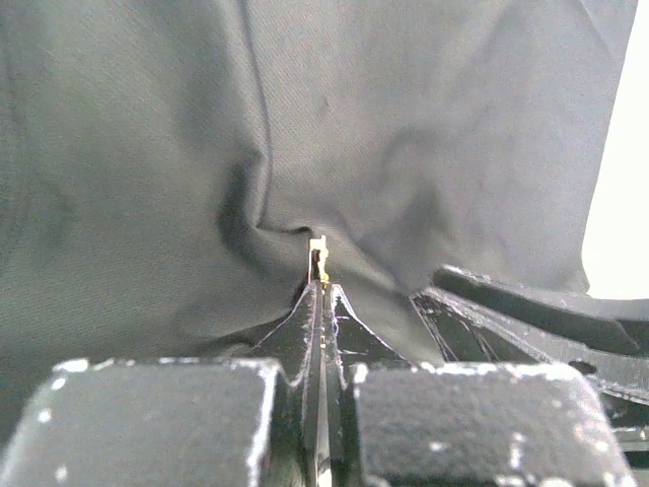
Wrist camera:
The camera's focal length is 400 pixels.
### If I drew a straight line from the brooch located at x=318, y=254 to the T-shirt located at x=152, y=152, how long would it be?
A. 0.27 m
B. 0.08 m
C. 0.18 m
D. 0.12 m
B. 0.08 m

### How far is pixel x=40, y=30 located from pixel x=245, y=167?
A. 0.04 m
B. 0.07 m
B. 0.07 m

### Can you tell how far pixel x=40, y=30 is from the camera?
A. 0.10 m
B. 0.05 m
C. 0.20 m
A. 0.10 m

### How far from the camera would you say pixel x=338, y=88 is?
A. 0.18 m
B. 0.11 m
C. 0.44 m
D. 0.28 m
A. 0.18 m

